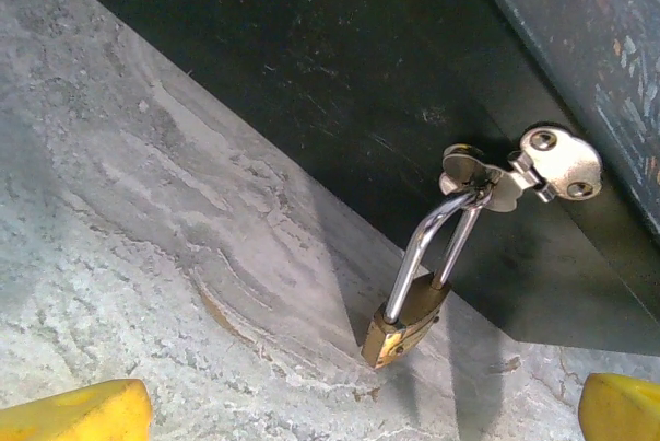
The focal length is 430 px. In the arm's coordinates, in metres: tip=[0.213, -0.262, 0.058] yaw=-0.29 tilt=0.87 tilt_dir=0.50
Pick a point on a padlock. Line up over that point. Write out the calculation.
Padlock: at (407, 324)
Where the gripper would land: (265, 371)
Gap right in the image: about 0.035 m
Gap up in the image: about 0.013 m
Image right, in the arm's axes = (cos(yaw), sin(yaw)) = (cos(-0.29), sin(-0.29)) = (0.958, -0.286)
Image up, in the arm's axes = (-sin(yaw), cos(yaw)) = (0.286, 0.958)
Move = gap right * image right + gap up * image up = 0.035 * (0.958, -0.286) + 0.013 * (0.286, 0.958) = (0.037, 0.002) m
New position = tip + move = (0.213, -0.262) + (0.037, 0.002) = (0.250, -0.260) m
Distance to move = sqrt(0.037^2 + 0.002^2) = 0.037 m
Lined up already (within 0.02 m)? 0.037 >= 0.02, so no
